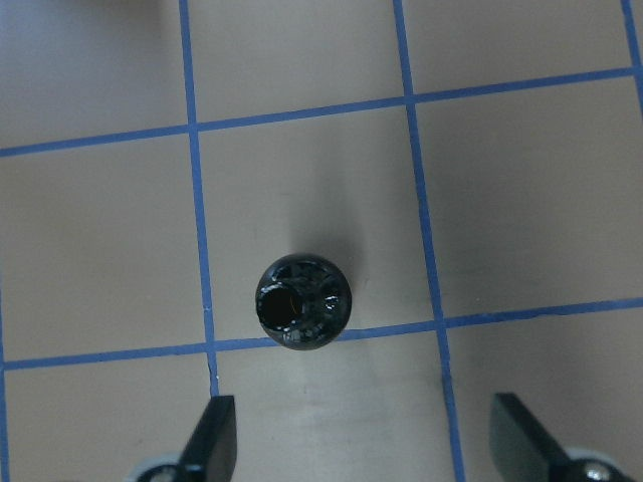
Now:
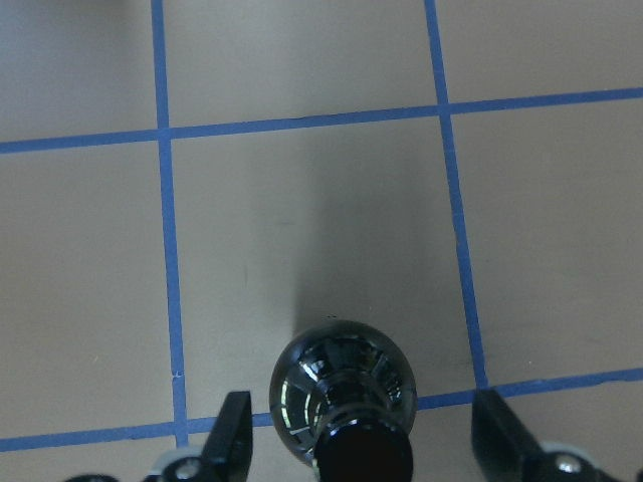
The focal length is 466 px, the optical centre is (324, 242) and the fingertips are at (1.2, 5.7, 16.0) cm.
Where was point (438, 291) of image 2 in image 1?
[404, 245]
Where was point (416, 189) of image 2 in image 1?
[387, 164]
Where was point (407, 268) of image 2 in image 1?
[379, 227]
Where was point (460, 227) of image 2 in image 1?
[422, 194]
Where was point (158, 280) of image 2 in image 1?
[191, 239]
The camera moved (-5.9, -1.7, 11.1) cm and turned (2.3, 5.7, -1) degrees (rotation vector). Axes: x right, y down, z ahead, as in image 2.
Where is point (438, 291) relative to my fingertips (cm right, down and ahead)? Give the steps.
Match in image 1: (404, 245)
Lens distortion: small
Without the rotation = (404, 245) rotated by (-2.3, -5.7, 1) degrees = (357, 265)
Disparity in x = 357 - 438 = -81 px
Pixels from centre = 357 - 324 = 33 px
Depth = (focal length · move right - pixels from centre · move ahead) / disparity = (466 · (-5.9) - 33 · 11.1) / (-81) = (-2749.4 - 366.3) / (-81) = -3115.7 / (-81) = 38.5 cm
Right of the camera = (x - centre x) · depth / focal length = (438 - 324) · 38.5 / 466 = 9.4 cm
Down from the camera = (y - centre y) · depth / focal length = (291 - 242) · 38.5 / 466 = 4.0 cm
From the fingertips = (right, down, depth) - fingertips = (9.4, 4.0, 38.5) - (1.2, 5.7, 16.0) = (8.2, -1.7, 22.5) cm
If I closed now, would that point be between the fingertips? no
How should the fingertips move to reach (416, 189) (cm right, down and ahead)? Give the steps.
Match in image 1: (387, 164)
Lens distortion: small
Without the rotation = (387, 164) rotated by (-2.3, -5.7, 1) degrees = (341, 184)
Disparity in x = 341 - 416 = -75 px
Pixels from centre = 341 - 324 = 17 px
Depth = (focal length · move right - pixels from centre · move ahead) / disparity = (466 · (-5.9) - 17 · 11.1) / (-75) = (-2749.4 - 188.7) / (-75) = -2938.1 / (-75) = 39.2 cm
Right of the camera = (x - centre x) · depth / focal length = (416 - 324) · 39.2 / 466 = 7.7 cm
Down from the camera = (y - centre y) · depth / focal length = (189 - 242) · 39.2 / 466 = -4.5 cm
From the fingertips = (right, down, depth) - fingertips = (7.7, -4.5, 39.2) - (1.2, 5.7, 16.0) = (6.5, -10.2, 23.2) cm
If I closed now, would that point be between the fingertips? no
